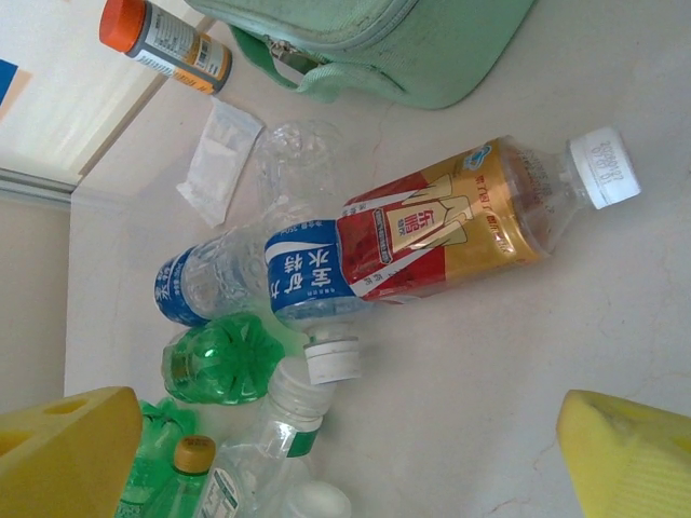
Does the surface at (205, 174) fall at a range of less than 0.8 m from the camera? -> yes
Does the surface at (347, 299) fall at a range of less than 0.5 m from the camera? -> yes
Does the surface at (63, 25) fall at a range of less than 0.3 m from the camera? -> no
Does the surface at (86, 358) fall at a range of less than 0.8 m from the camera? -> yes
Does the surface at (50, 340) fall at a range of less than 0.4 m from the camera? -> no
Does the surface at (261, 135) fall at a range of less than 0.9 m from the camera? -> yes
